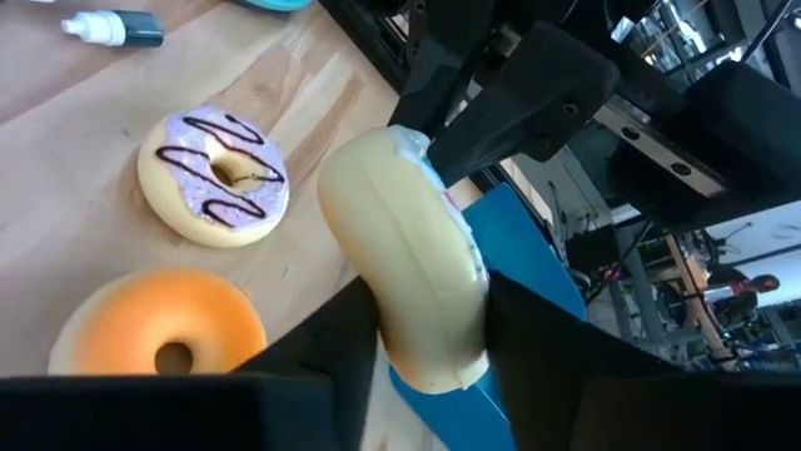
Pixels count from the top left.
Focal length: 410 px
Q: closer one? the pale doughnut seen at (393, 217) / the orange donut
A: pale doughnut
Q: Can I get the width of the pale doughnut seen at (393, 217), in mm?
A: 27
Q: The pale doughnut seen at (393, 217): how long, in mm?
A: 67
